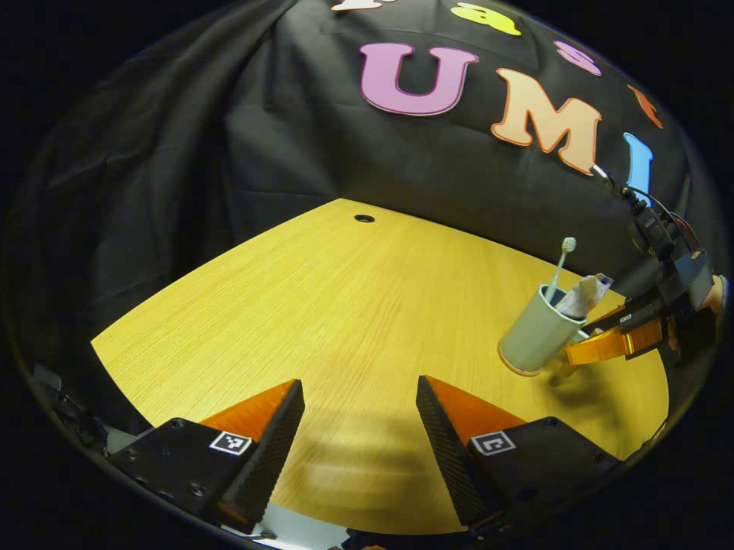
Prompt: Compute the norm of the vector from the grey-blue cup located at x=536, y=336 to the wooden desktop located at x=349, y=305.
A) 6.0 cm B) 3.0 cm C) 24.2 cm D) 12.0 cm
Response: C

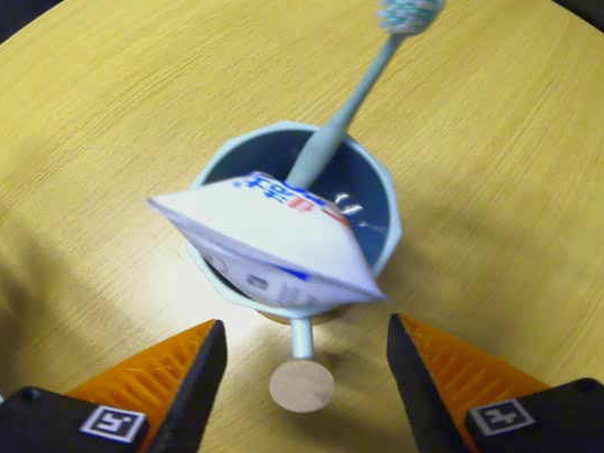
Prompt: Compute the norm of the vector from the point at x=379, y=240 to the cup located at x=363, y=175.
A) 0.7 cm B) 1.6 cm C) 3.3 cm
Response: C

